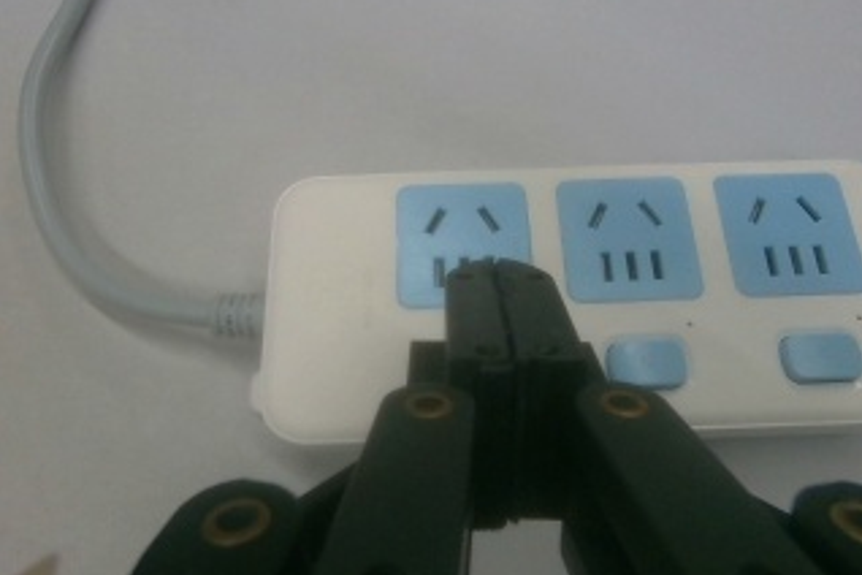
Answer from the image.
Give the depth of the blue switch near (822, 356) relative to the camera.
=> Somewhere near 13.7 cm.
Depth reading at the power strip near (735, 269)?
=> It's 14.7 cm away.
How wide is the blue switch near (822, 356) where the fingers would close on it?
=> It measures about 1.1 cm.
